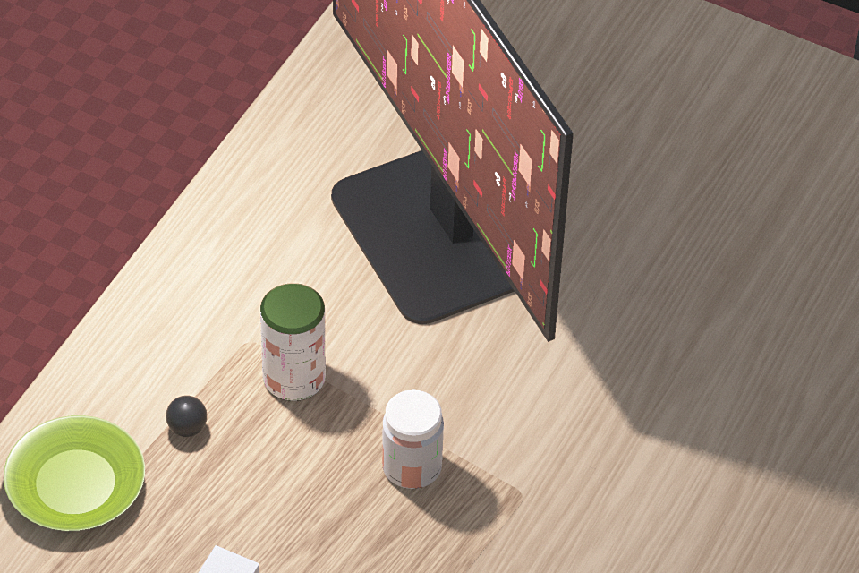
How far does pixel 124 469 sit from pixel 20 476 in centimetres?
10.6

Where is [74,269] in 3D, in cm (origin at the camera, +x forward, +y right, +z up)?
(421.6, -50.9, 2.4)

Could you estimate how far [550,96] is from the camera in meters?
3.35

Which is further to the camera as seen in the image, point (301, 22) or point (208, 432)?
point (301, 22)

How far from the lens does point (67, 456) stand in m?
3.02

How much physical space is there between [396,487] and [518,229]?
294 mm

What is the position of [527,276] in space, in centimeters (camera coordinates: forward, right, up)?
(298.0, 9.9, 1.0)

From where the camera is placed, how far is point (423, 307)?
3.14 m

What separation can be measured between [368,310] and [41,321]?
1116 mm

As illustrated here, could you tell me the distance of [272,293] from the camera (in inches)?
118.28

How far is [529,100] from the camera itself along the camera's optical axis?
110.38 inches

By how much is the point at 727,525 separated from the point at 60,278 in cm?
149.8

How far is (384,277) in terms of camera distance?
124.60 inches

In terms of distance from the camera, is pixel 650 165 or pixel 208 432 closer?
pixel 208 432

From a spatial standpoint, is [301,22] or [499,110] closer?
[499,110]

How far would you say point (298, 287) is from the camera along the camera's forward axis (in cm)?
301.0

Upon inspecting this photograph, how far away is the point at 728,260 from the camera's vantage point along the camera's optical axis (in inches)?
126.15

